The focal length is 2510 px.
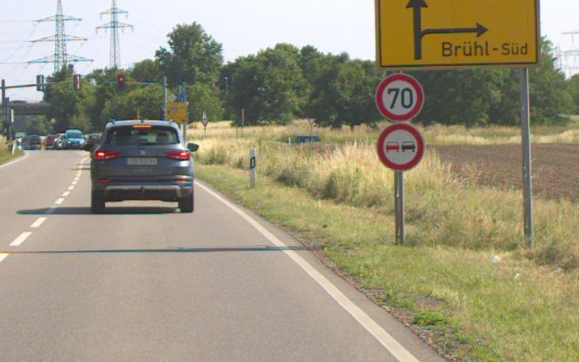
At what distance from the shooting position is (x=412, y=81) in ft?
101

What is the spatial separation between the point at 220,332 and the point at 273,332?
1.57 ft

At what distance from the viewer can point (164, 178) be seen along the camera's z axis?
41872 mm

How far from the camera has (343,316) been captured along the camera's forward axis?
1938 centimetres

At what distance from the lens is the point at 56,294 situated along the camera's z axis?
21.7 m

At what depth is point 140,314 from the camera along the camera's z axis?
19.5m

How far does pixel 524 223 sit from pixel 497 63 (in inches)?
165

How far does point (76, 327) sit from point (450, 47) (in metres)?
13.3

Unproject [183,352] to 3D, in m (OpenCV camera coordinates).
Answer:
(-0.69, 1.11, 16.36)

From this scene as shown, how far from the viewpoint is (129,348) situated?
1676 cm

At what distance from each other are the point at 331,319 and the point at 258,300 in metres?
1.85

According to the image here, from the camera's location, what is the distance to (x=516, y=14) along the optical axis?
3081cm

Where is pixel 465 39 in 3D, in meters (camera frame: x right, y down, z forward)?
(2.15, -1.72, 30.81)

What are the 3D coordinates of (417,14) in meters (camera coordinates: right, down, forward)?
(1.56, -2.02, 30.82)

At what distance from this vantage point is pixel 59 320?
1900cm

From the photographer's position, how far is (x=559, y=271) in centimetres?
2546

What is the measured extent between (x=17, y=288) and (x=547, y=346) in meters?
7.08

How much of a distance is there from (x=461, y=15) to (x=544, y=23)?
102 centimetres
